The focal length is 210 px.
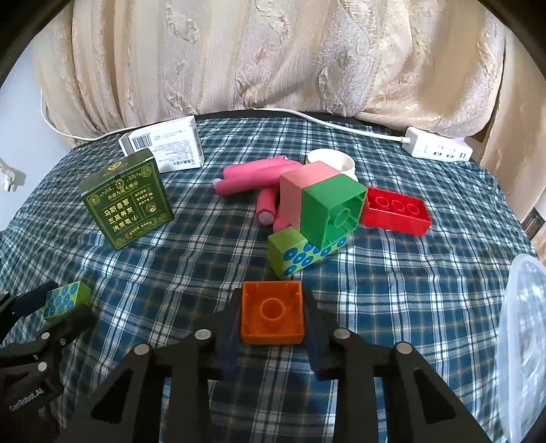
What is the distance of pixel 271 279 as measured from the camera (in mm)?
137

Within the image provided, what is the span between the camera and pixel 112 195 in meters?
0.119

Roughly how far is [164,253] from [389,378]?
0.542 ft

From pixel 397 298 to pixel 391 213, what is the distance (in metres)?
0.066

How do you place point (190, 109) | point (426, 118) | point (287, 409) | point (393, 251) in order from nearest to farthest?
point (287, 409), point (393, 251), point (426, 118), point (190, 109)

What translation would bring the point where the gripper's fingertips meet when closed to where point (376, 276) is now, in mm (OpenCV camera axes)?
(71, -11, 6)

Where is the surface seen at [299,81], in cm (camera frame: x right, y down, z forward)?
(4.3, -27.3, 28.7)

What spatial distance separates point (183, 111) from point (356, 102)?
1.184 feet

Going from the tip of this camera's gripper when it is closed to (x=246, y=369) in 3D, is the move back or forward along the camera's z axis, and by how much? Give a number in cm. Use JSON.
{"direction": "back", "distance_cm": 2.8}

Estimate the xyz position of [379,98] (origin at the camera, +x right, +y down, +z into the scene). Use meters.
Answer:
(0.191, -0.259, 0.284)

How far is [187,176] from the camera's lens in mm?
219

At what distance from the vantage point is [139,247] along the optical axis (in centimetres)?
15.4

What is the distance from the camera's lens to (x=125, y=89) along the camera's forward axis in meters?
0.311

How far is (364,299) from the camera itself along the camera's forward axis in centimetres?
12.7

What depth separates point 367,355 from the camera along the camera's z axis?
0.204 ft

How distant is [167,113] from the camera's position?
37.5 cm

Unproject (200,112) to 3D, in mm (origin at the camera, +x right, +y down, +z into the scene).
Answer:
(-162, -279, 378)

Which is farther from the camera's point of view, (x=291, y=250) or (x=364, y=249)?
(x=364, y=249)

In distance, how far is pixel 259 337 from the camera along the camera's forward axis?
0.096m

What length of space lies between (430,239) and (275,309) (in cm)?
15.8

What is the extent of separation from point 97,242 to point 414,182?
1.197 ft

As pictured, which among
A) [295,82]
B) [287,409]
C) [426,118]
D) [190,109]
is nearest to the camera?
[287,409]

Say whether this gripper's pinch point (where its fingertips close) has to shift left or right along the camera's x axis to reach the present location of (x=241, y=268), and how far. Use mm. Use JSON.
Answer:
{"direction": "left", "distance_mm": 24}

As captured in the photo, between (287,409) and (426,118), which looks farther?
(426,118)

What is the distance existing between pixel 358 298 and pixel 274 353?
64mm

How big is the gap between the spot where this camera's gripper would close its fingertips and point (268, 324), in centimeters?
2.9

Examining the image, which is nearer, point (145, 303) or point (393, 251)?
point (145, 303)
